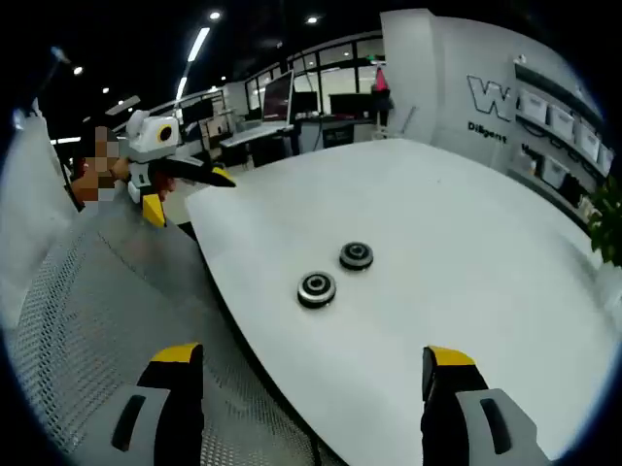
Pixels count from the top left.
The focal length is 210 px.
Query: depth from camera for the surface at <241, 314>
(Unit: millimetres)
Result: approximately 214 mm
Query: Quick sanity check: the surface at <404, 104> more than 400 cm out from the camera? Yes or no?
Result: no
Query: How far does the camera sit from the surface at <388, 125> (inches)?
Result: approximately 81.4 in
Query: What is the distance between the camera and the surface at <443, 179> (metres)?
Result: approximately 0.479 m
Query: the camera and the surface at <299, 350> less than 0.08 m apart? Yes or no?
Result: no
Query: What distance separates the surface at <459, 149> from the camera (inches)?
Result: approximately 34.6 in
